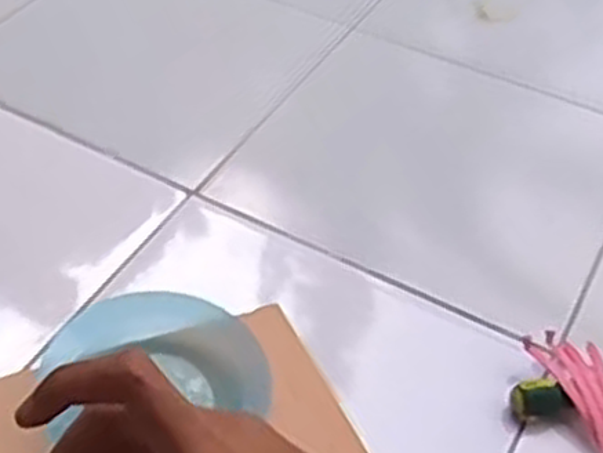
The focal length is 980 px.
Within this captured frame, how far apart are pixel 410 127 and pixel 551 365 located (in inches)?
56.19

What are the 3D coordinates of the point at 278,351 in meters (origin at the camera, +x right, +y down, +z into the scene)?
(-0.015, 0.075, 0.605)

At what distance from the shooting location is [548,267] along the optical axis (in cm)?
168.5

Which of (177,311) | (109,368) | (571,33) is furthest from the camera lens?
(571,33)

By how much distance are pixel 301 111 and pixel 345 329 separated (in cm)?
137.1

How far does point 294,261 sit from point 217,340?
0.43m

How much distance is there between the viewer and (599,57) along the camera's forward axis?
1554mm

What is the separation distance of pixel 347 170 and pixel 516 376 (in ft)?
4.95

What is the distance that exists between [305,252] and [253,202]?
59.87 inches

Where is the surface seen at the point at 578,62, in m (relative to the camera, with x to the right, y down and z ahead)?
(0.436, -0.261, 1.597)

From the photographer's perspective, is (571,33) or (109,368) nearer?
(109,368)

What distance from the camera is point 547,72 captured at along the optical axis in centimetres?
165.0

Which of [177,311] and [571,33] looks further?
[571,33]

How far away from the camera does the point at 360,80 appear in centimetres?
222.9

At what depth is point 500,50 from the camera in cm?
165.9

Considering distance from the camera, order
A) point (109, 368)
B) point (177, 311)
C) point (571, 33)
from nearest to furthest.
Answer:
point (109, 368), point (177, 311), point (571, 33)

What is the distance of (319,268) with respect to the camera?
100.9 cm

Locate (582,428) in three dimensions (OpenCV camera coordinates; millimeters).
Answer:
(230, 166, 860)

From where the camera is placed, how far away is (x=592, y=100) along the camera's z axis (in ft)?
5.40

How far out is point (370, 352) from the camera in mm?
1019

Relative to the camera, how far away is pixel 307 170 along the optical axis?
2453mm

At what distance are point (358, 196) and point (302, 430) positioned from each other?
1.88 metres
